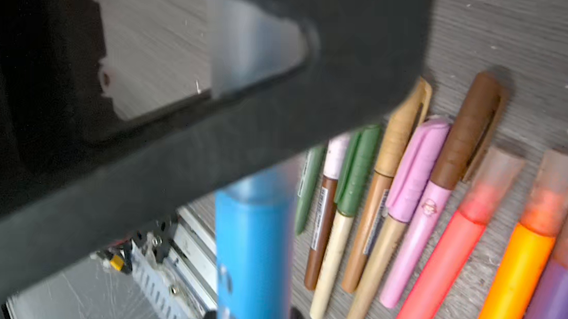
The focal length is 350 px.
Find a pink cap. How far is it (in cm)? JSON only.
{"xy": [428, 138], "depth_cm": 18.7}
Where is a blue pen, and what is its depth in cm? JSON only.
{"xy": [246, 310], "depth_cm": 6.6}
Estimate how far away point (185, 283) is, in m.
0.35
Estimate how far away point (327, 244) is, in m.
0.24
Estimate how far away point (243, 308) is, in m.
0.07
